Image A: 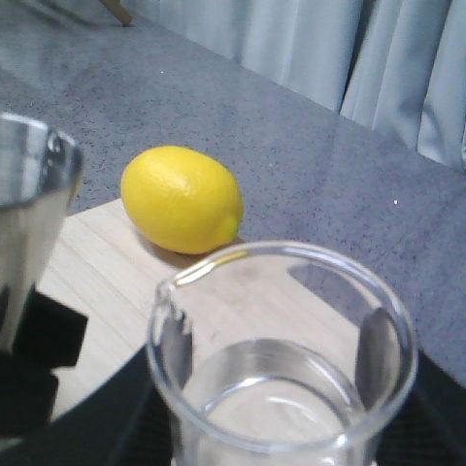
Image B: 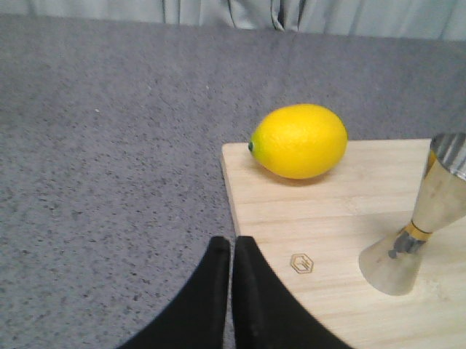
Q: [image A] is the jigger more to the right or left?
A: left
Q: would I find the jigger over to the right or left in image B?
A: right
